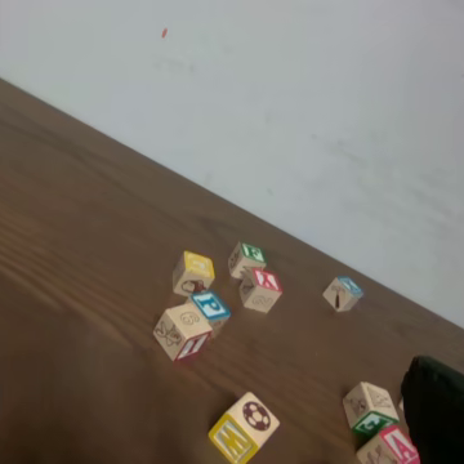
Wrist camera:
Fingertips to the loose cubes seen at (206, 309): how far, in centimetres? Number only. 25.4
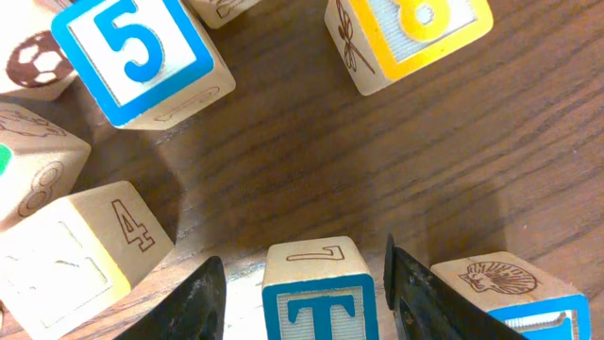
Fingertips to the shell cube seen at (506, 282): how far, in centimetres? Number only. 6.3
